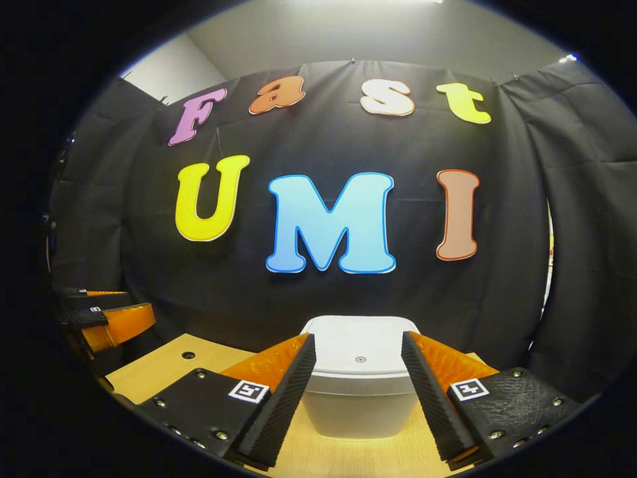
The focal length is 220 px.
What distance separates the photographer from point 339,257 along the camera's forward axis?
535mm

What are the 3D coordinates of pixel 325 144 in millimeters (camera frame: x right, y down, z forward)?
(9, -312, 563)

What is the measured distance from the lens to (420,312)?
1.730 feet

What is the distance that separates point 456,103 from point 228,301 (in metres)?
1.094

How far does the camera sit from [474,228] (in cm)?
49.0

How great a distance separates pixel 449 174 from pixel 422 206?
0.145 m

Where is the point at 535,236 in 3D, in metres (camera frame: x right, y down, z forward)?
(0.660, -0.019, 0.391)

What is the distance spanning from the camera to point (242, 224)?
58.7cm

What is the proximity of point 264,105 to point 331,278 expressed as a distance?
27.82 inches

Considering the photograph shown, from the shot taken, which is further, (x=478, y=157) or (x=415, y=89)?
(x=415, y=89)

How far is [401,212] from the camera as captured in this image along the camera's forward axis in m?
0.513

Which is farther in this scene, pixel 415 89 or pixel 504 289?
pixel 415 89

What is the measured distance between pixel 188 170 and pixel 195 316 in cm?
57.2

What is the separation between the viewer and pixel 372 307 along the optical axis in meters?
0.538

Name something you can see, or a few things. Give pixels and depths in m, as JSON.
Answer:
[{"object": "white desktop bin", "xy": [359, 382], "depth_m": 0.210}]

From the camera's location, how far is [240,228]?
0.587 m

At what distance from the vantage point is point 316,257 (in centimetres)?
54.2
